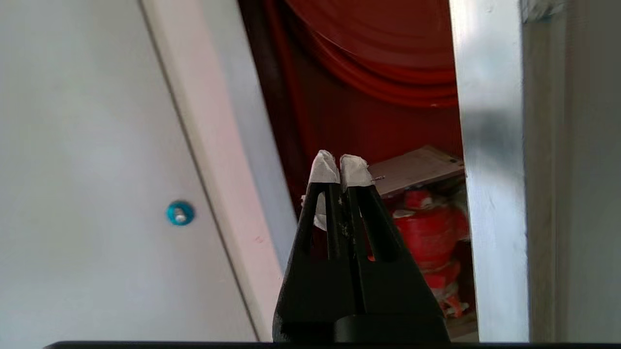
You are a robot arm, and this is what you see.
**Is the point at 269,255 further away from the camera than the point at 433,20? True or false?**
True.

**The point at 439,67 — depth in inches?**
16.1 inches.

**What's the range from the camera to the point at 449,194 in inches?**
20.3 inches.

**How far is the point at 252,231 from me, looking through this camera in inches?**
23.0 inches.

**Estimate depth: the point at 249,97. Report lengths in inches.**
13.6 inches.

